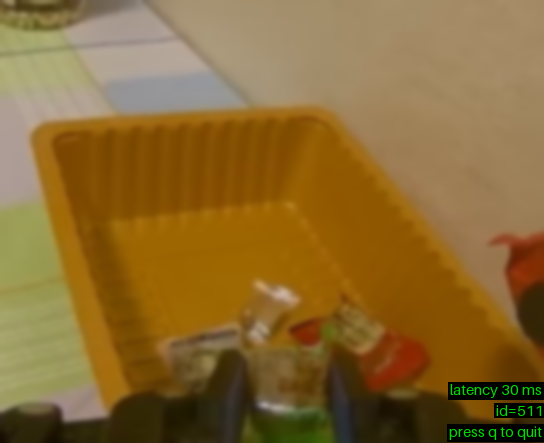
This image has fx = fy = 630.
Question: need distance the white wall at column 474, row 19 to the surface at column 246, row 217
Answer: approx. 0.202 m

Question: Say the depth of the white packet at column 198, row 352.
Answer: approx. 0.312 m

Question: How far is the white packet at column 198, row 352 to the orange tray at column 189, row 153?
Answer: approx. 0.145 m

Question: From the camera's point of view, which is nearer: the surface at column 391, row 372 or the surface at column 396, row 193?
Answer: the surface at column 391, row 372

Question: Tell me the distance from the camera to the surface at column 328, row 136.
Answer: approx. 0.429 m

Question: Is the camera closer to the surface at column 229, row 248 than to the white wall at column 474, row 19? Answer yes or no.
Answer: no

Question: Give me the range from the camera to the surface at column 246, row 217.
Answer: approx. 0.436 m

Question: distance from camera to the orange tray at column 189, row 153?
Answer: approx. 0.405 m

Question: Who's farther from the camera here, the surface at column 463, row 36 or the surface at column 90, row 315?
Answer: the surface at column 463, row 36

